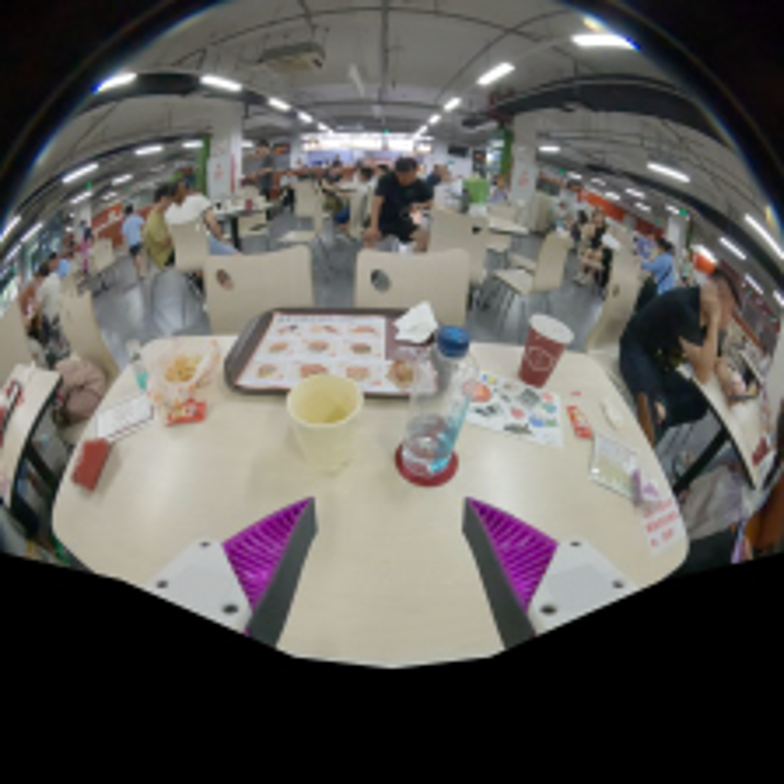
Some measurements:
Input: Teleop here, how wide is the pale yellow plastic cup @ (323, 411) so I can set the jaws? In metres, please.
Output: Around 0.071 metres, I'd say.
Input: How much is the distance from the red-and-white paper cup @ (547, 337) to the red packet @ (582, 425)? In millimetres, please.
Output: I'd say 180 millimetres.
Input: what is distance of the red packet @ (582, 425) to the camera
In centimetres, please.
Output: Around 49.6 centimetres.
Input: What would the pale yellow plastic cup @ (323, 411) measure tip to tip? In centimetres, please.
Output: About 11.8 centimetres, I think.
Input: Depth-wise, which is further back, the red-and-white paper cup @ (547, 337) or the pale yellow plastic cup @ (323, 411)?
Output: That's the red-and-white paper cup.
